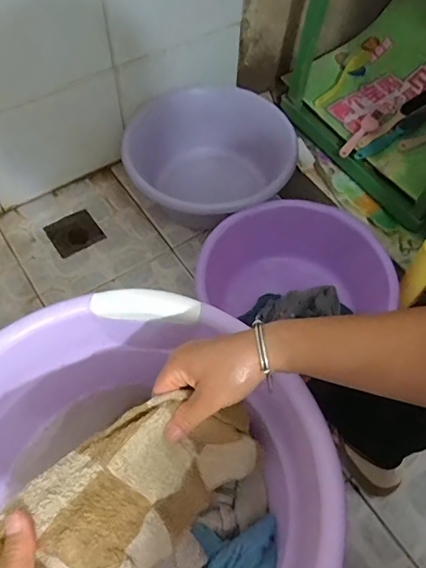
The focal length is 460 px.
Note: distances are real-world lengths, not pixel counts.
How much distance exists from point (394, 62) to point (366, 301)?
71.7cm

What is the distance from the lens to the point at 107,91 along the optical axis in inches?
40.85

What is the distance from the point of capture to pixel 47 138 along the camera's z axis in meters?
1.04

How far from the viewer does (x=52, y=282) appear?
99.3 centimetres

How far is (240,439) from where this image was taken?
439 millimetres

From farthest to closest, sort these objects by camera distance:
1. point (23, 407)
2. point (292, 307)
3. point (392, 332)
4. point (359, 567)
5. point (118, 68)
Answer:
point (118, 68)
point (292, 307)
point (359, 567)
point (23, 407)
point (392, 332)

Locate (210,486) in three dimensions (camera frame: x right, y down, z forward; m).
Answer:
(-0.003, 0.196, 0.435)

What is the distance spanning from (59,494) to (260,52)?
3.917 feet

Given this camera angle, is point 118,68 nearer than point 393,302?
No

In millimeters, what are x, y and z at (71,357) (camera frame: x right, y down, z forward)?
(-156, 82, 511)

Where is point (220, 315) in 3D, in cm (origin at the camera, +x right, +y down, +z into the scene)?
(0.8, 3.4, 48.6)

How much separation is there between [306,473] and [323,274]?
604 mm

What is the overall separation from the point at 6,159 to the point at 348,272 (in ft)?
2.48

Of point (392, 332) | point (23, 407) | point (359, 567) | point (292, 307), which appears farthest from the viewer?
point (292, 307)

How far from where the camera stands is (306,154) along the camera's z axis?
3.681 feet

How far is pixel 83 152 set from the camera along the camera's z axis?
1111mm

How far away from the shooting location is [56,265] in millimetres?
1014

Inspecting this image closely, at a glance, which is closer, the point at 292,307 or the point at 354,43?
the point at 292,307

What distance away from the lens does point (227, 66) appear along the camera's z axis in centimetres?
116.7

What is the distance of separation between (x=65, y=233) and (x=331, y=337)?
83.2 cm

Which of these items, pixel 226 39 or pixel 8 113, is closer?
pixel 8 113

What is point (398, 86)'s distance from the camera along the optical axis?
121.5 cm

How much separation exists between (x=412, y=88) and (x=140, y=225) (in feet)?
2.54
